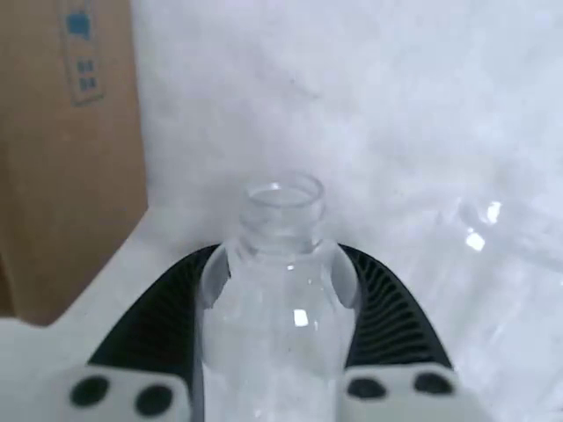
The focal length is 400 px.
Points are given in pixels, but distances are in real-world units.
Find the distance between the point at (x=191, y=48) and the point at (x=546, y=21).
9.1 centimetres
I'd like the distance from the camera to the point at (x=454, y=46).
10.2 centimetres
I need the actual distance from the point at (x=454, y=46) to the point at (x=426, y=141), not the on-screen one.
2.5 centimetres
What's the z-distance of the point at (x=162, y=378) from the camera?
7.7 centimetres
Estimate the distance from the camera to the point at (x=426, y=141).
11.2 centimetres
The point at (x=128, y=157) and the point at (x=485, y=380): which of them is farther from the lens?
the point at (x=485, y=380)
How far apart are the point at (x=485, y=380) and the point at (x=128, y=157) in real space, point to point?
14.5 centimetres
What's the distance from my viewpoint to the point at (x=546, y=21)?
9.9 centimetres
